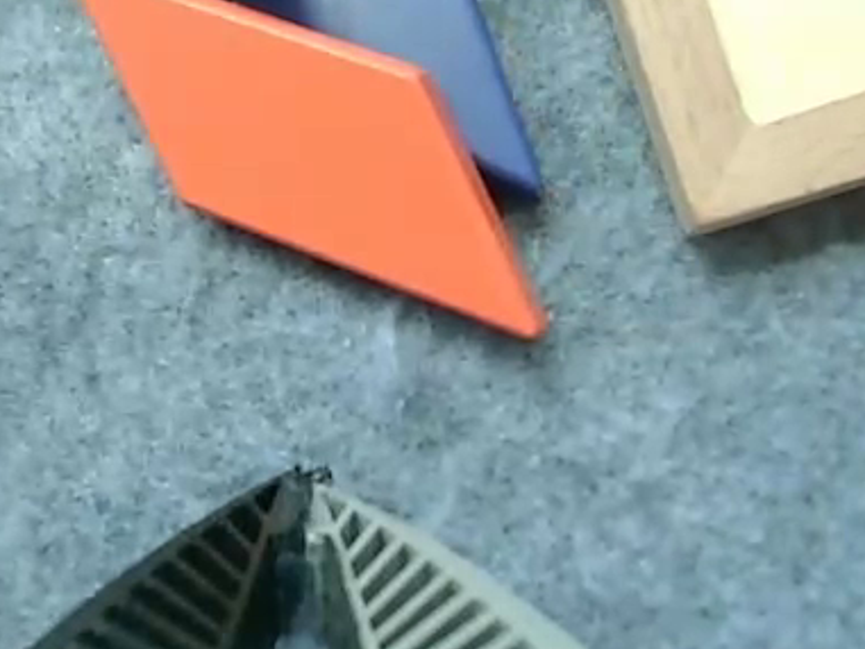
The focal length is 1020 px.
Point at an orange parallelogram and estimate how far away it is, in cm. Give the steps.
Location: (318, 144)
Edges: (267, 235), (342, 42)
Span in pixels = sqrt((342 - 267)**2 + (235 - 42)**2) = 207 px
True span ~ 2.4 cm
Distance from the camera = focal length * true span / span in pixels = 1020 * 2.4 / 207 = 11.8 cm
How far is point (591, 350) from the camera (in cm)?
12.7
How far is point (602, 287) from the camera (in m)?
0.127
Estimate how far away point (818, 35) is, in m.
0.123
